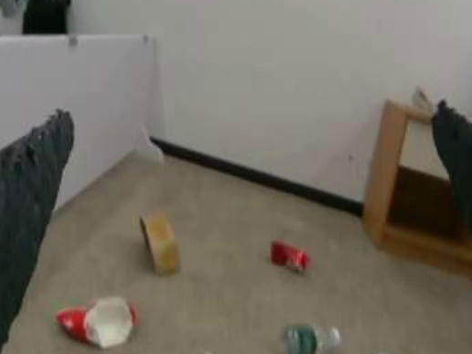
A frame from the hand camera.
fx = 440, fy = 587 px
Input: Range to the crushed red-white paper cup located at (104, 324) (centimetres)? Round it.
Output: 93 centimetres
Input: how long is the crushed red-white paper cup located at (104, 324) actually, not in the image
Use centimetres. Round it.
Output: 14 centimetres
